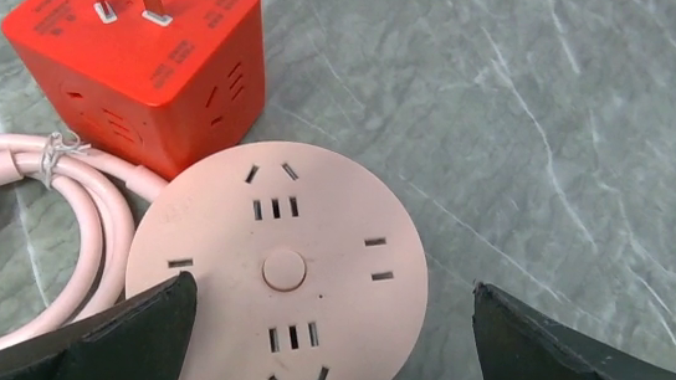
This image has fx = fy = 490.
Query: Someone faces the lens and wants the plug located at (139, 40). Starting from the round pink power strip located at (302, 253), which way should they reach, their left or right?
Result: Right
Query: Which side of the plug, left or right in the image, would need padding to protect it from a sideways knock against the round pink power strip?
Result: Right
